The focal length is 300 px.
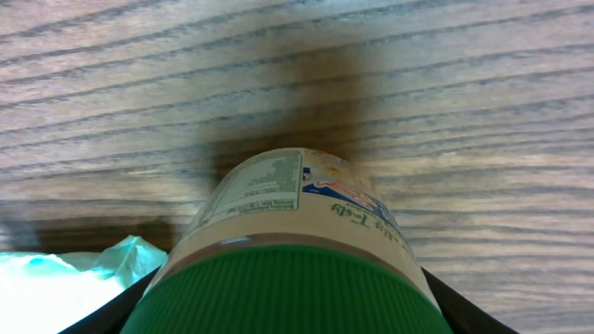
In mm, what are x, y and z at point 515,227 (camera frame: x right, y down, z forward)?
(86, 24, 116)

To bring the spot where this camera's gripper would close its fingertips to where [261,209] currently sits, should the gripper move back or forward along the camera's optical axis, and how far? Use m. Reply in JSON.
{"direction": "back", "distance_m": 0.028}

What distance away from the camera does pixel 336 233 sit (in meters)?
0.062

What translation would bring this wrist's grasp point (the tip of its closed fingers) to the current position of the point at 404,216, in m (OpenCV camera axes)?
(0.043, -0.015, 0.022)

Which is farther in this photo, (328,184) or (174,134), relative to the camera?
(174,134)

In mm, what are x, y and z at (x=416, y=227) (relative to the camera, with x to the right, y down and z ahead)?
(48, 24, 118)

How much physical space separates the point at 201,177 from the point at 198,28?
0.052m

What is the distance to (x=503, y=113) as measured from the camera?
102 millimetres

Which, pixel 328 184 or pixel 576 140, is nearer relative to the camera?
pixel 328 184

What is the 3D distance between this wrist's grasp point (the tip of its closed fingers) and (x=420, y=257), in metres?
0.059

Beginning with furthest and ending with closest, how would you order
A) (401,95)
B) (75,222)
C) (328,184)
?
(75,222), (401,95), (328,184)

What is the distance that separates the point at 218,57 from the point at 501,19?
0.090 metres

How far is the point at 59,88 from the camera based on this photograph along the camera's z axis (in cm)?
10.6

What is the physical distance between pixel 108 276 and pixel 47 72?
2.89 inches

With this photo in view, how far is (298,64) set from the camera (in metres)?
0.099

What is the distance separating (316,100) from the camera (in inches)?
4.06

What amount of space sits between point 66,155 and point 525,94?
0.166m

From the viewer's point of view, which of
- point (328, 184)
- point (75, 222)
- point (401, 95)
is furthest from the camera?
point (75, 222)

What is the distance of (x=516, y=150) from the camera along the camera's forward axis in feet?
0.347

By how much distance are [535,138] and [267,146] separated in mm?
94

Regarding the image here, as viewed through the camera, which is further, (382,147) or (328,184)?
(382,147)

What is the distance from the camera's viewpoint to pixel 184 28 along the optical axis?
97mm

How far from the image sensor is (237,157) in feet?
0.365

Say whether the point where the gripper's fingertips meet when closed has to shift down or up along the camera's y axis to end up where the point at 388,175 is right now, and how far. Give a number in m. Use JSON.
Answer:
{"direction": "up", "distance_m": 0.031}

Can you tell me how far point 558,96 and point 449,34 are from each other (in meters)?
0.043

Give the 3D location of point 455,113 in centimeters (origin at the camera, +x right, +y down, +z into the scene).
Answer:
(5.5, -1.8, 10.2)

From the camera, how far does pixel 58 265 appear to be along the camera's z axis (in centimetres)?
9.7
